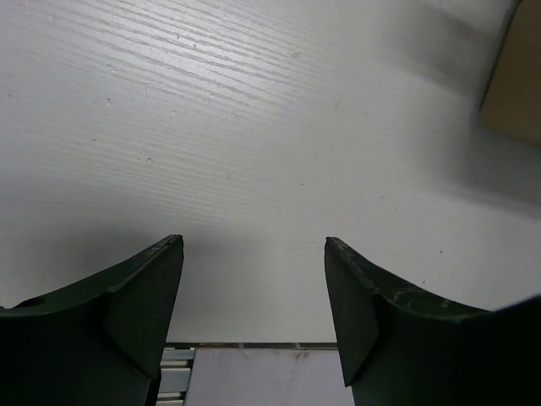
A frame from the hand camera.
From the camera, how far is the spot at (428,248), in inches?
13

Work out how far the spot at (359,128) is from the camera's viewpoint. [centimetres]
26

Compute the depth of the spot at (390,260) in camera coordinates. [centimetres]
31

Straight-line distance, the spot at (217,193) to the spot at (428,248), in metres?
0.21

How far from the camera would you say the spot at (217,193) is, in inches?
9

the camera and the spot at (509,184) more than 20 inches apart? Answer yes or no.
no

